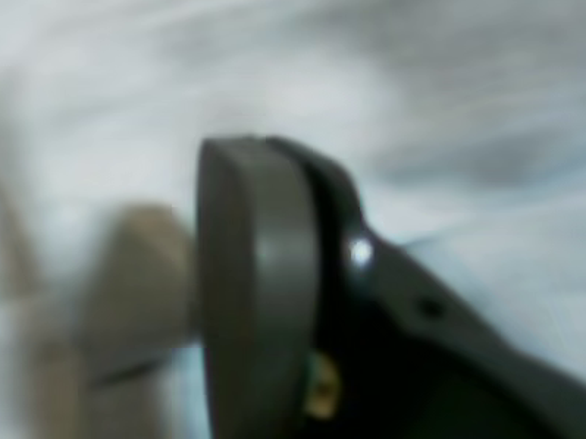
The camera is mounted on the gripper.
deeper of the spot at <219, 57> and the spot at <265, 309>: the spot at <219, 57>
camera-to-spot at <65, 115> distance: 138 mm
the blurred T-shirt at <533, 59> camera depth: 135 mm
the spot at <334, 33> camera range: 140 mm
